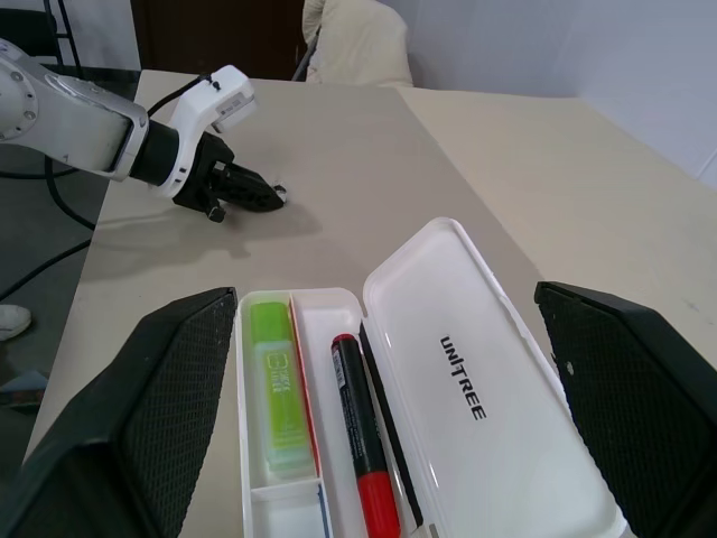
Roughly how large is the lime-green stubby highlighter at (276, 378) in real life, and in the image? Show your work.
True size ≈ 11.5 cm
Endpoints: (265, 303), (291, 476)
Size in the image = √((291 - 265)² + (476 - 303)²) = 175 px
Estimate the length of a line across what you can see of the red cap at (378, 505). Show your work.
True size ≈ 1.6 cm
Endpoints: (363, 509), (394, 502)
Size in the image = √((394 - 363)² + (509 - 502)²) = 32 px
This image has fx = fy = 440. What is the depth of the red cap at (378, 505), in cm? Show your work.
Depth = focal length × true size / size in the image = 440 × 1.6 / 32 = 22.0 cm
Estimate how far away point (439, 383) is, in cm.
24.1
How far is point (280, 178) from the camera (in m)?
0.457
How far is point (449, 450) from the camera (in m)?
0.225
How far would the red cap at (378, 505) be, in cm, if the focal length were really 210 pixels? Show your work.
Depth = focal length × true size / size in the image = 210 × 1.6 / 32 = 10.5 cm
